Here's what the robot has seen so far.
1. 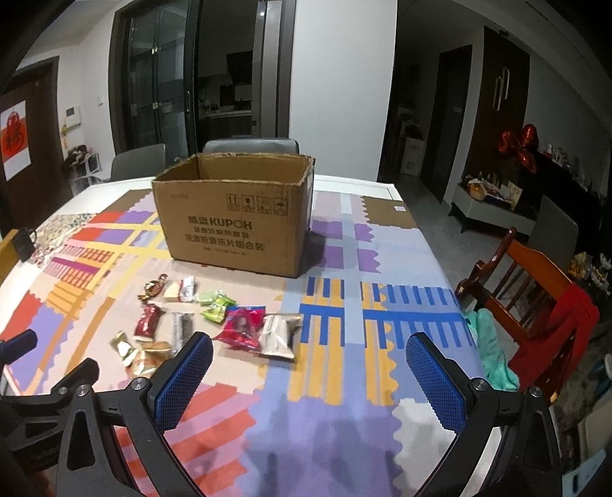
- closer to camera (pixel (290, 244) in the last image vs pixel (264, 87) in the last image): Pixel (290, 244) in the last image
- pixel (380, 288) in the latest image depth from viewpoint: 35.4 cm
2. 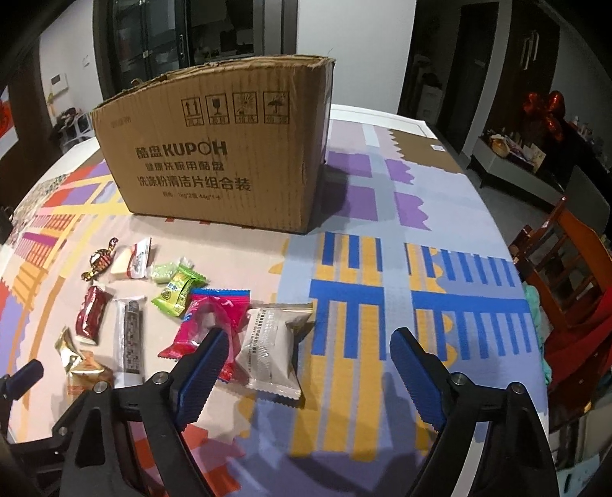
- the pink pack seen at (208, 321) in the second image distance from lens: 14.2 cm
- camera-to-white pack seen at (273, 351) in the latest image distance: 13.0 cm
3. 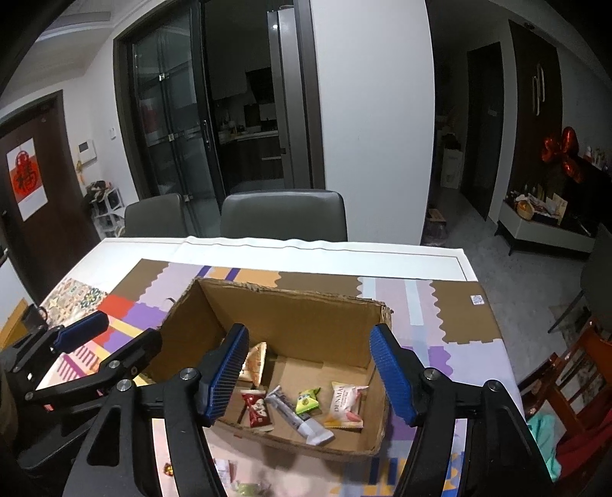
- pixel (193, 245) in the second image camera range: 21.2 cm
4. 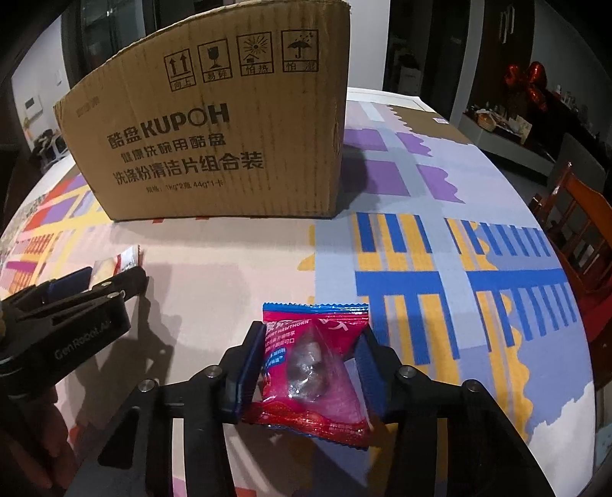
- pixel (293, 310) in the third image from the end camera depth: 15.7 cm
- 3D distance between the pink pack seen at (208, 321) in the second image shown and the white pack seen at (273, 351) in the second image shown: 4.9 cm
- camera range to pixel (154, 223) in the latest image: 18.1 cm
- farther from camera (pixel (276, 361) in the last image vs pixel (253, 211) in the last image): Pixel (253, 211) in the last image
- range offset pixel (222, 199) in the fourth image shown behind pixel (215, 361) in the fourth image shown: 4.6 cm
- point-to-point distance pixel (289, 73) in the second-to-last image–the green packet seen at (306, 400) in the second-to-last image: 149.9 cm
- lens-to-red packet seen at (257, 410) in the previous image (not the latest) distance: 25.3 cm
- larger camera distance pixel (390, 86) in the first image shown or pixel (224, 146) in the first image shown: Pixel (390, 86) in the first image shown
